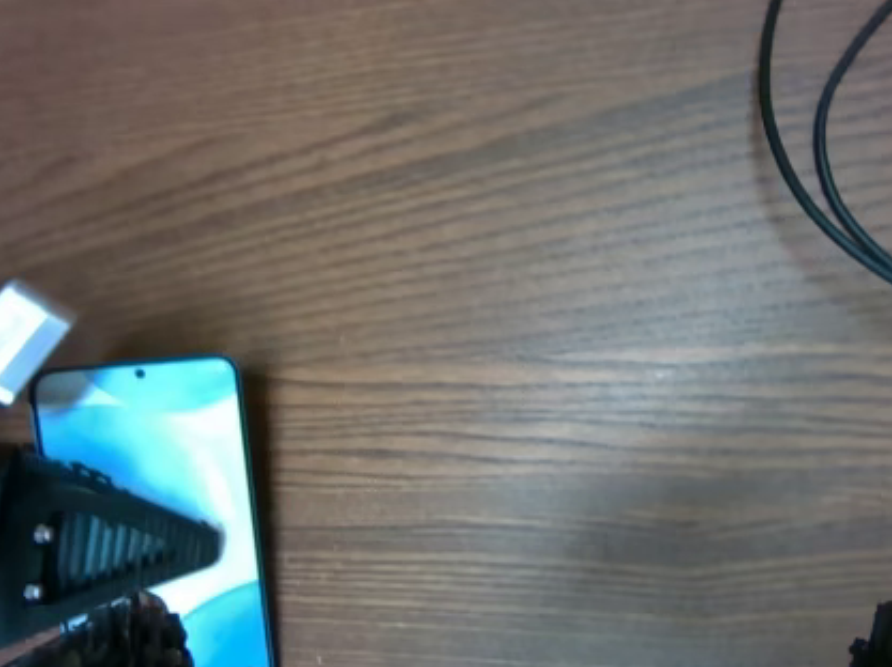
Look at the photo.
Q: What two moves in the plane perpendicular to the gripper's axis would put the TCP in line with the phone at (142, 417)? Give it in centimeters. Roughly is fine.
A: left: 16, down: 6
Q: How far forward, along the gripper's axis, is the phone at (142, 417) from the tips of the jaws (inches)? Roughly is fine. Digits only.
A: 7
